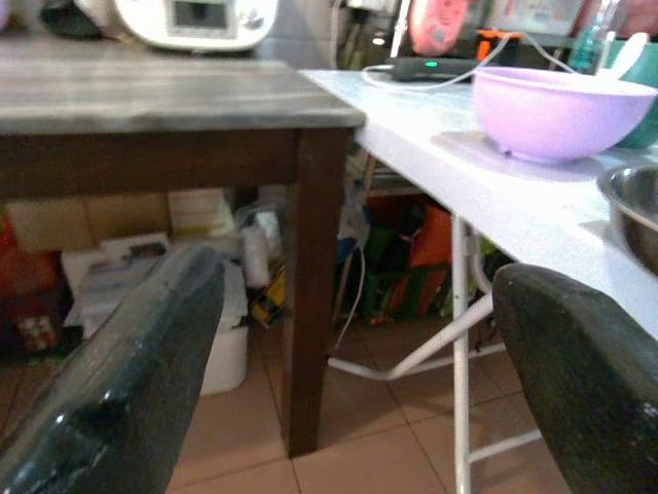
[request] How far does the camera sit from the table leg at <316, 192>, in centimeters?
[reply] 53.6cm
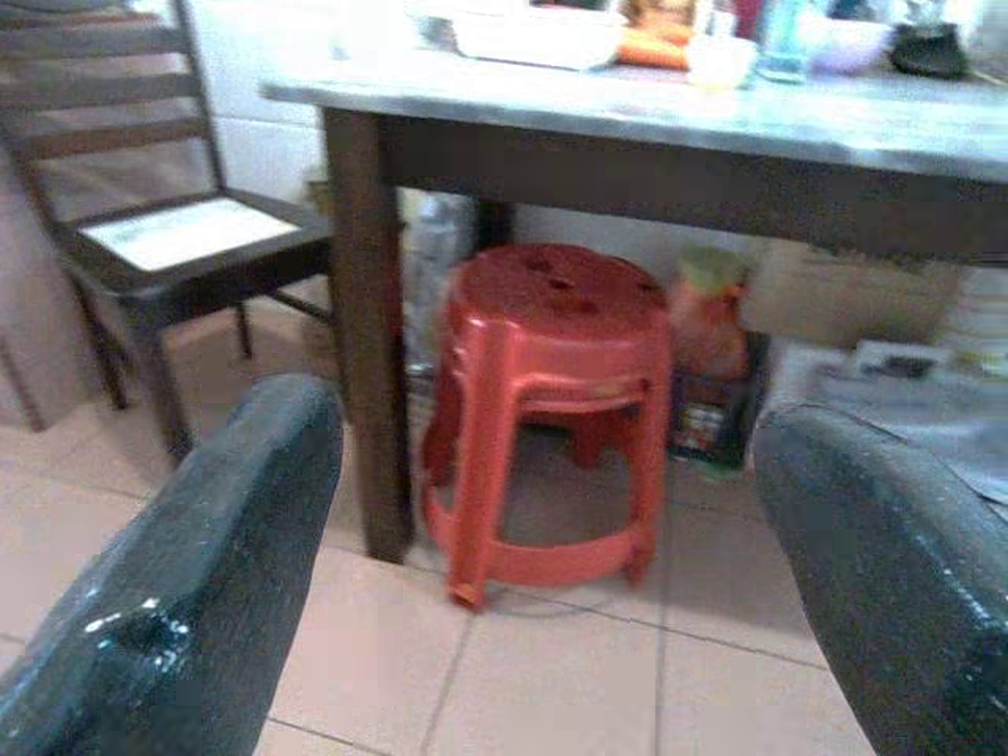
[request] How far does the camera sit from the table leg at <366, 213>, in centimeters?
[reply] 68.5cm
